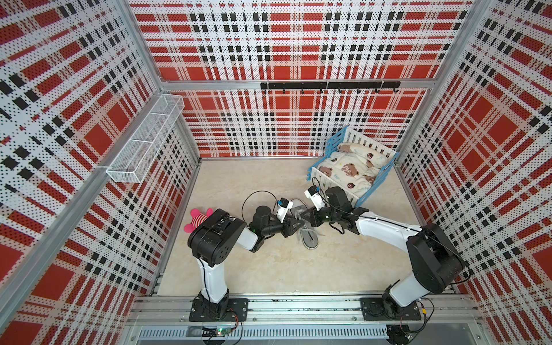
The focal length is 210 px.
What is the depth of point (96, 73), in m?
0.63
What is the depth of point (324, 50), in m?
0.83
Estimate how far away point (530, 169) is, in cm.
58.3
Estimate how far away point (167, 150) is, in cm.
99.7
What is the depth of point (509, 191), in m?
0.64
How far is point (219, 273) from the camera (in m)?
0.59
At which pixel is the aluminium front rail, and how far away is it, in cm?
(141, 312), 76.9 cm
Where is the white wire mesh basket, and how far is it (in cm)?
(131, 166), 69.5 cm
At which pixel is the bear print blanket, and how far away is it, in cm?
(356, 168), 104.1 cm
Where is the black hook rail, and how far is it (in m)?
(376, 85), 0.903 m
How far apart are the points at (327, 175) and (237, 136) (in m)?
0.55
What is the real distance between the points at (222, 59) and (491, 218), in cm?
113.0
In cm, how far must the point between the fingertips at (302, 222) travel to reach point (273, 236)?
13.7
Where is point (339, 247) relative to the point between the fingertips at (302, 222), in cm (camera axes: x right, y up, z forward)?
15.8, -10.9, 0.1
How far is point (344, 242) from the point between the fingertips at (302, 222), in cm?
20.9
